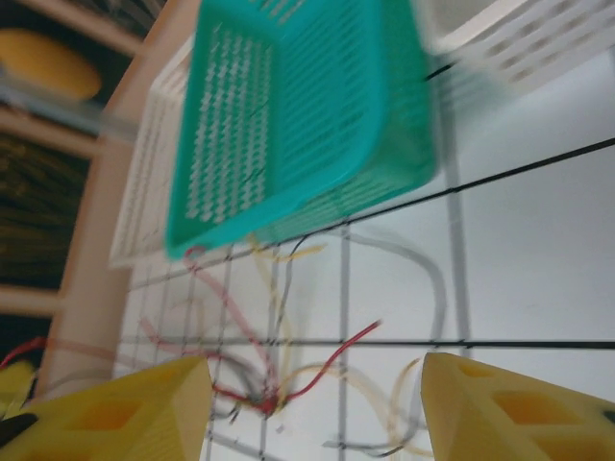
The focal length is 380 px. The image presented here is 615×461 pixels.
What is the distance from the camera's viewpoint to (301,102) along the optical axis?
42.3 centimetres

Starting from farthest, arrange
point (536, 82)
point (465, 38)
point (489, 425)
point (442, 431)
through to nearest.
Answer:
point (536, 82)
point (465, 38)
point (442, 431)
point (489, 425)

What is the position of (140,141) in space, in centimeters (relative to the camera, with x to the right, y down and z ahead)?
(-28.7, -16.0, 65.2)

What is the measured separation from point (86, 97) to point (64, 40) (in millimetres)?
163

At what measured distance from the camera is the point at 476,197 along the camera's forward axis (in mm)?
242

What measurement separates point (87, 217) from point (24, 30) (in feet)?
1.174

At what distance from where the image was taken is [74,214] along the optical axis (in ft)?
2.637

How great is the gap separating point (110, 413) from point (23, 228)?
0.850m

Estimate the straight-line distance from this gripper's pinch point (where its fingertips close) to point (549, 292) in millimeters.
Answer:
163

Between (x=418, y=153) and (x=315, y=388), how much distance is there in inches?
7.90

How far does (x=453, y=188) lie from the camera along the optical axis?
10.08 inches

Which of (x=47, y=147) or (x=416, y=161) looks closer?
(x=416, y=161)

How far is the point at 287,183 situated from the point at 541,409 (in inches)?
13.89

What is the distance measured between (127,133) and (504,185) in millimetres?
892

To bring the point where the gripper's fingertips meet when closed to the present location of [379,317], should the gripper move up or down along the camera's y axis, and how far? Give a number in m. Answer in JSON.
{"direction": "down", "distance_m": 0.026}

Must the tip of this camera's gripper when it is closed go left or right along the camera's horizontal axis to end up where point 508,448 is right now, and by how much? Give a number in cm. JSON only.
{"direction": "right", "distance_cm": 2.7}

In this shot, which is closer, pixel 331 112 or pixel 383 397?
pixel 383 397

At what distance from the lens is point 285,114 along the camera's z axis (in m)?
0.440

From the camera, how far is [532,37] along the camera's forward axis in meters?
0.186

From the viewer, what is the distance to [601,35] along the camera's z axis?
0.191m

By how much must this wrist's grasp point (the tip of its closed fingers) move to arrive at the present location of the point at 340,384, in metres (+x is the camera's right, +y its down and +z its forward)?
(0.024, 0.081, 0.197)

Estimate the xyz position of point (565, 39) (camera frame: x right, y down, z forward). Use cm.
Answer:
(13.1, -9.9, 19.1)

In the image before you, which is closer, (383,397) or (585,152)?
(585,152)

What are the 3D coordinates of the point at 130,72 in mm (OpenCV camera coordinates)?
(-348, -319, 741)

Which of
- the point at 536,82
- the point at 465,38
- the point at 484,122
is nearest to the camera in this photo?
the point at 465,38

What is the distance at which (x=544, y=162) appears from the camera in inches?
8.45

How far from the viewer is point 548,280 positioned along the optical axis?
19.9cm
